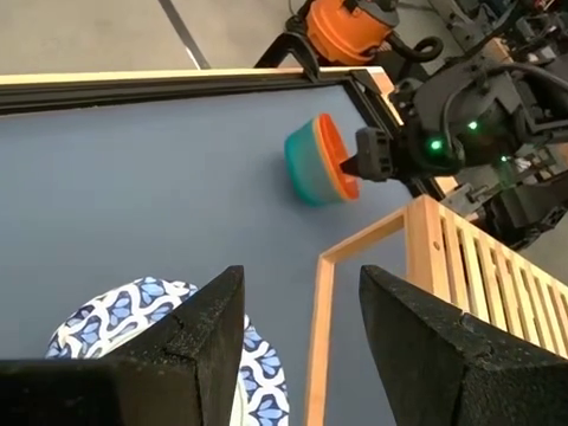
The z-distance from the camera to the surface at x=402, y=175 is four hundred sixty-one millimetres.
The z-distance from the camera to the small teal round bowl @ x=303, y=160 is four hundred ninety-four millimetres.
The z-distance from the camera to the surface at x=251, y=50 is two thousand one hundred seventy-two millimetres.
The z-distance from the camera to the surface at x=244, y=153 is five hundred twelve millimetres.
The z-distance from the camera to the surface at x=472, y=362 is fifty-nine millimetres.
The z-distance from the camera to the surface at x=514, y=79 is three hundred sixty-four millimetres.
